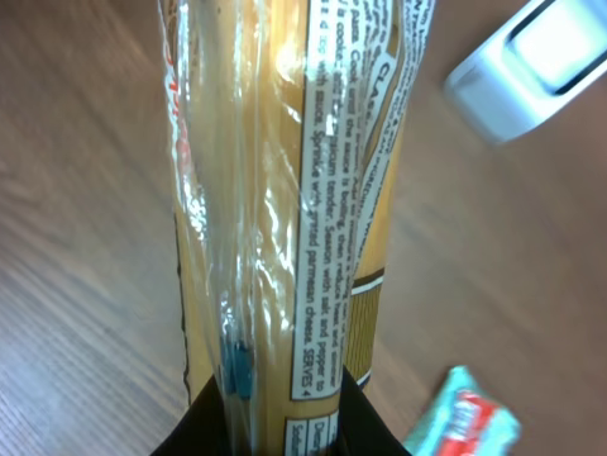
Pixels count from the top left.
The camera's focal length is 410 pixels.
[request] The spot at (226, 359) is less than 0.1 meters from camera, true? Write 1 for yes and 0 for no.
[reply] 1
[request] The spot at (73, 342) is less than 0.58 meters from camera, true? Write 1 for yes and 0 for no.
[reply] 1
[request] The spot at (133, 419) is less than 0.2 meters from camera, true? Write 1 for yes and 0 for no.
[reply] 0
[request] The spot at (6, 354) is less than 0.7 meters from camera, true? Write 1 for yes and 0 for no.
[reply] 1
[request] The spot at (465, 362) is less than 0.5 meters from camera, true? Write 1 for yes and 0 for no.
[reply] 1
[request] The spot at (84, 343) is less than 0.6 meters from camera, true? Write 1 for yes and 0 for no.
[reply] 1
